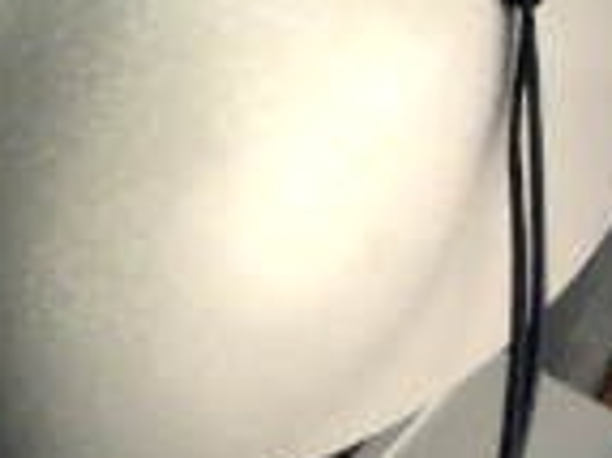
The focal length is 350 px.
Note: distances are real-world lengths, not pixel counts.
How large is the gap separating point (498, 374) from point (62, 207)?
5.215 ft

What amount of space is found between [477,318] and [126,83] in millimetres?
138

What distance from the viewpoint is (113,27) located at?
0.064 metres

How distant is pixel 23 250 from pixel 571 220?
21.0 centimetres

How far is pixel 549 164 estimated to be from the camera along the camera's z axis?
12.3 cm

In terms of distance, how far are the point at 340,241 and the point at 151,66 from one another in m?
0.066

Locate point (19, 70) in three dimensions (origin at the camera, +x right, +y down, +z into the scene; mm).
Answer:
(-68, -34, 58)

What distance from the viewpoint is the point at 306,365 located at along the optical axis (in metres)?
0.101

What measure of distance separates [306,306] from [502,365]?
1.545m

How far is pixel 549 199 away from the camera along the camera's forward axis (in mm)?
128

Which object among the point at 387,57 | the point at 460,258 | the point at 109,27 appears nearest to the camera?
the point at 109,27

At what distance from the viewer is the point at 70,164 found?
69 mm

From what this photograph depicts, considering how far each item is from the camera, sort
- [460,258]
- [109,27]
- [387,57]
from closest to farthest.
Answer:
[109,27], [387,57], [460,258]

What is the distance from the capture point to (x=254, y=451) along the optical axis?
10.4 centimetres

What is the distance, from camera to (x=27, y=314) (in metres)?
0.072

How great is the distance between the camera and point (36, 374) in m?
0.075

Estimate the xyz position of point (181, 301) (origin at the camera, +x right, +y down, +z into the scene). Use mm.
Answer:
(-31, 19, 85)

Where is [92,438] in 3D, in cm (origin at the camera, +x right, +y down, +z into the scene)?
(-6.6, 6.9, 8.5)

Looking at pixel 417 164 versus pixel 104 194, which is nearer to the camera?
pixel 104 194

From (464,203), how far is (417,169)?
2.4 centimetres

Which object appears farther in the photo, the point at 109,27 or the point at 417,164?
the point at 417,164

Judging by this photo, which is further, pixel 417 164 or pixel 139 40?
pixel 417 164

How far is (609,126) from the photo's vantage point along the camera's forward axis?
0.143m
